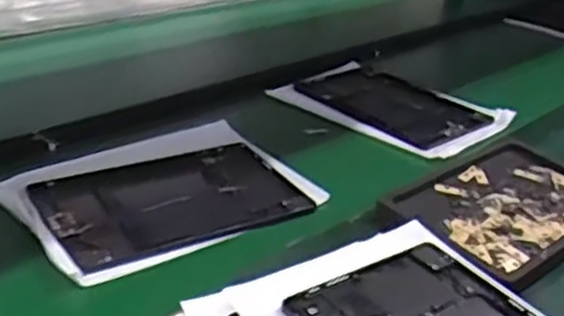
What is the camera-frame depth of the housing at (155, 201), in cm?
72.3
